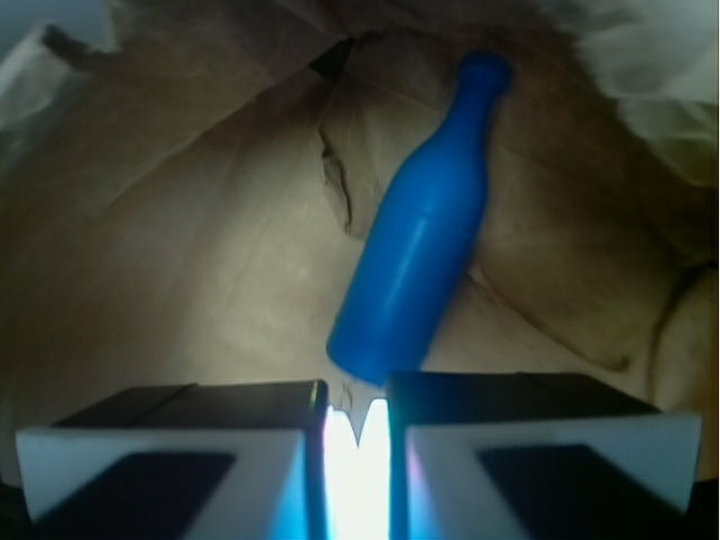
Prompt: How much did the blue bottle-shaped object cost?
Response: The photo doesn't show what the blue bottle-shaped object cost, so I can't tell.

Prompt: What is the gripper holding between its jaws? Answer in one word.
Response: Nothing

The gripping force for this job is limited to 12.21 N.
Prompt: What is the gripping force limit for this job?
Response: The gripping force limit is 12.21 N.

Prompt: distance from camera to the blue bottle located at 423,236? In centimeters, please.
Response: 11.0

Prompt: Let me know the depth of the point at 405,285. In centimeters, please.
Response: 11.1

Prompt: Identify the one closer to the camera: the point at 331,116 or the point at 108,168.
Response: point at 108,168

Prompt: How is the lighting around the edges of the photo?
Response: Mostly dim and shadowy

